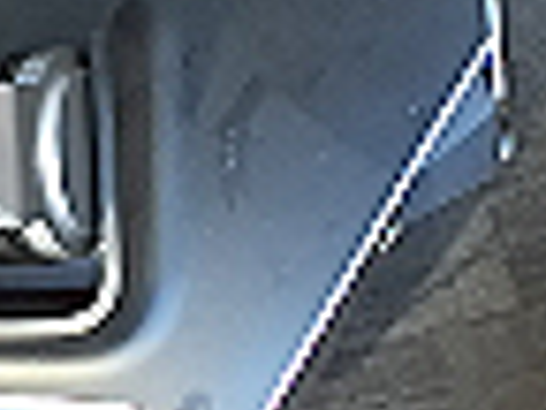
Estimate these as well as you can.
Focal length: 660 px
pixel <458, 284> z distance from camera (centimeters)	71.3
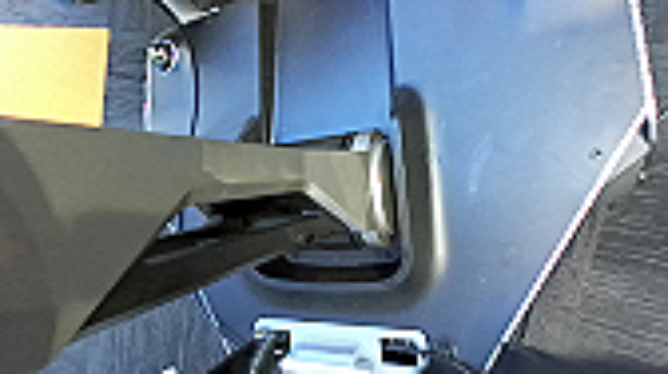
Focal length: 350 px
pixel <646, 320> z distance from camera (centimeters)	57.4
